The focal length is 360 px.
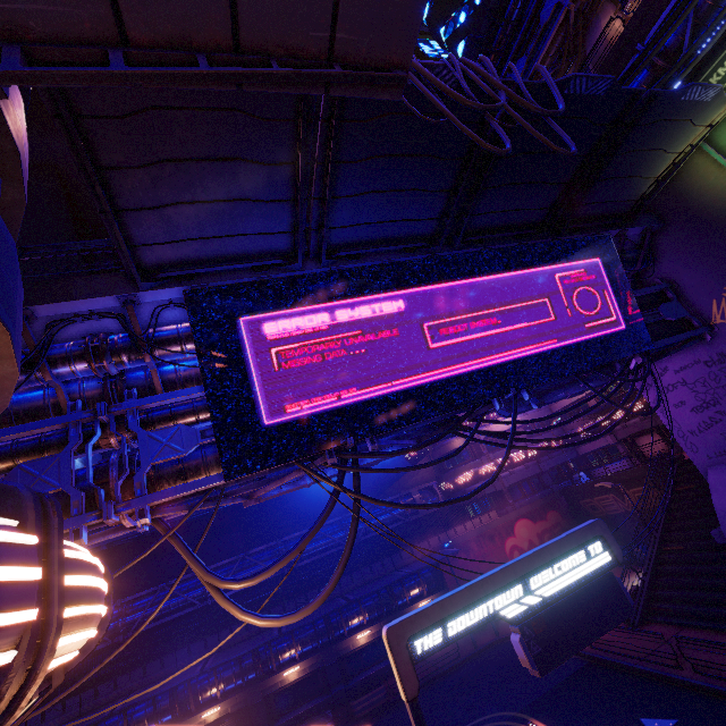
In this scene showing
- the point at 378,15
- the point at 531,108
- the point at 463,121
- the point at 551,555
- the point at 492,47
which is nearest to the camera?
the point at 378,15

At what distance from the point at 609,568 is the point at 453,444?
28.1 meters

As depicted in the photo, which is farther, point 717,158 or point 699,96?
point 717,158

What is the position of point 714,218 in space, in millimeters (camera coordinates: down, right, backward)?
(-5248, 12740, -13172)

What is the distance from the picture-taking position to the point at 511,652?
70.7 feet

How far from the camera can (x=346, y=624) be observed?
2583 centimetres

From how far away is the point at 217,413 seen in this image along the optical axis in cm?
790

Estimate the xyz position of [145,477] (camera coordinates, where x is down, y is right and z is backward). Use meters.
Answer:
(2.48, -4.73, -7.90)

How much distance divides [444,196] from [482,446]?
29.4 m

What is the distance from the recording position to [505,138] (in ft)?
19.1

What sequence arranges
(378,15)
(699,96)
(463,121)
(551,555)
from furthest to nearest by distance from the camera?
(699,96), (463,121), (551,555), (378,15)

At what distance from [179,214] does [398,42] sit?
5774 mm

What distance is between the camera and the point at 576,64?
31188 millimetres

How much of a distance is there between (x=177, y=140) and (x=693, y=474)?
99.2 ft

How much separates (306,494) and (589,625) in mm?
46274

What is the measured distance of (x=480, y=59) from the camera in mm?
7047

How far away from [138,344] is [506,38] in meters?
42.0

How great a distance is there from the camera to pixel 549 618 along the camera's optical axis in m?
6.73

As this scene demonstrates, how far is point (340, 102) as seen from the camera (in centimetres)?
658

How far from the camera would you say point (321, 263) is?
374 inches

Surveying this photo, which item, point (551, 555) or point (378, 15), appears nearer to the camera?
point (378, 15)

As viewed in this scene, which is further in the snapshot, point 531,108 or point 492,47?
point 492,47

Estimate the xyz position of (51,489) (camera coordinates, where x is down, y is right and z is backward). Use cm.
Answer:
(246, -605, -705)
